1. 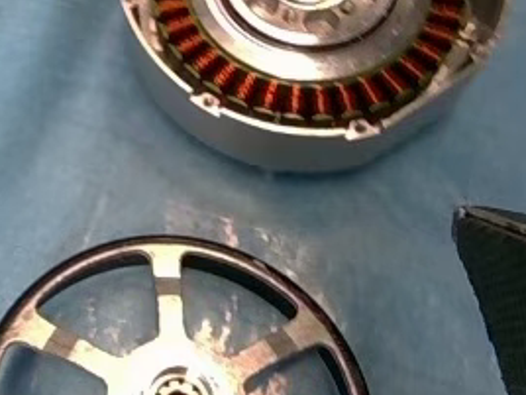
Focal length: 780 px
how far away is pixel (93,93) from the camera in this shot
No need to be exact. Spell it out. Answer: Eight inches
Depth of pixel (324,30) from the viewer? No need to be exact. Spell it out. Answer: Seven inches
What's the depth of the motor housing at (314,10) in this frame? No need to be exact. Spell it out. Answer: Seven inches
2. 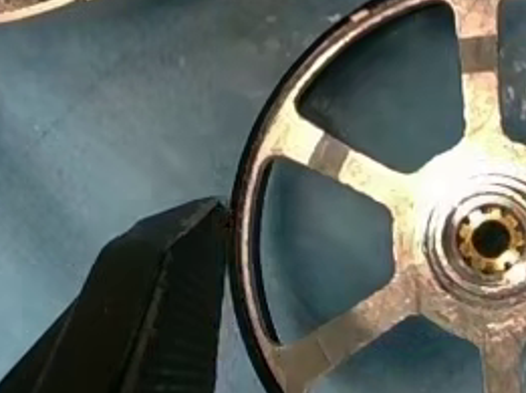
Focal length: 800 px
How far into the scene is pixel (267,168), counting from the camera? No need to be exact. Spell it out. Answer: Five inches
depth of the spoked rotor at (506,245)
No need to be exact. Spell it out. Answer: Four inches
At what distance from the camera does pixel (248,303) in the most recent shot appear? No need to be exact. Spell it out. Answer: Five inches
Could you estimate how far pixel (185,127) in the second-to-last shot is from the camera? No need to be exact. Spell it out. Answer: Eight inches
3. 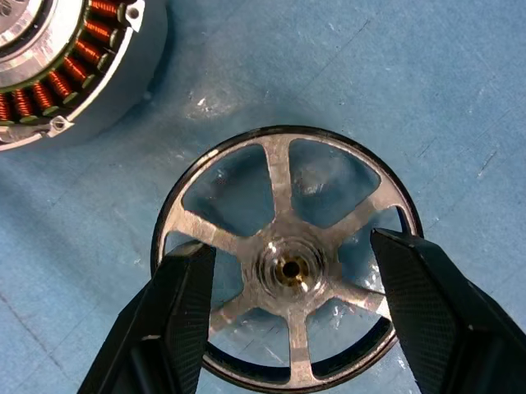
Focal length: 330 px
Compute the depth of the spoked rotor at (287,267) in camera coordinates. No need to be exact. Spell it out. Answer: Four inches
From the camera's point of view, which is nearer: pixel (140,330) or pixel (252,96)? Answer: Pixel (140,330)
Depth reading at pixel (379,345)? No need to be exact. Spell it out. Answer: Four inches
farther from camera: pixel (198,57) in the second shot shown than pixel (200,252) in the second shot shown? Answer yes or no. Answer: Yes
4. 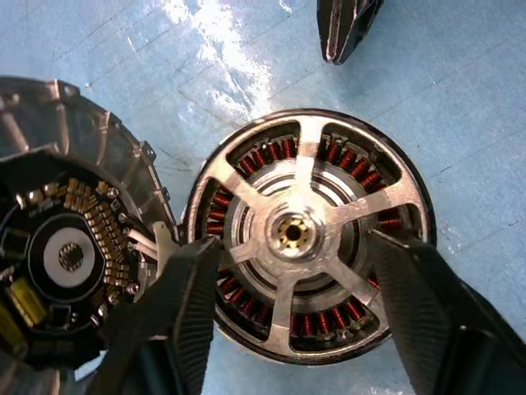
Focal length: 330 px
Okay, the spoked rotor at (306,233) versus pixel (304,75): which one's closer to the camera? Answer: The spoked rotor at (306,233)
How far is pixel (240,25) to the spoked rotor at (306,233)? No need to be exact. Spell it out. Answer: Five inches
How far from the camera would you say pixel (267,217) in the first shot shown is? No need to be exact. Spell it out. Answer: Eight inches
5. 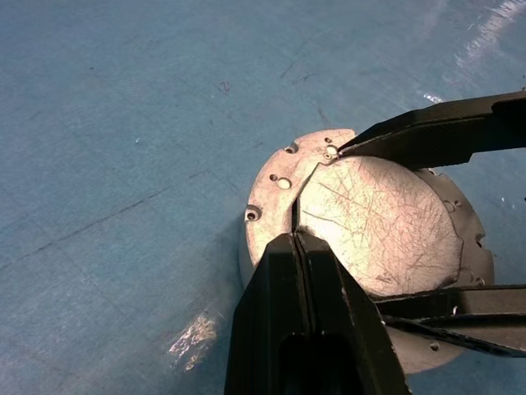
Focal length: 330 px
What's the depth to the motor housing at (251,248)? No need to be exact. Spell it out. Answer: Four inches
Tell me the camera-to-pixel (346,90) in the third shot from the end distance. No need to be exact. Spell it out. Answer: Four inches
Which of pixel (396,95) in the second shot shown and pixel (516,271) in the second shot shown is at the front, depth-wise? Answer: Pixel (516,271) in the second shot shown
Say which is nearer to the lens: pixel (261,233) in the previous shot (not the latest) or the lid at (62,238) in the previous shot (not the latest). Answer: The lid at (62,238) in the previous shot (not the latest)
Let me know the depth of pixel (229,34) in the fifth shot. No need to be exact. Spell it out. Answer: Eight inches
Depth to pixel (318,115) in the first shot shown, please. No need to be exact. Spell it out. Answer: Seven inches
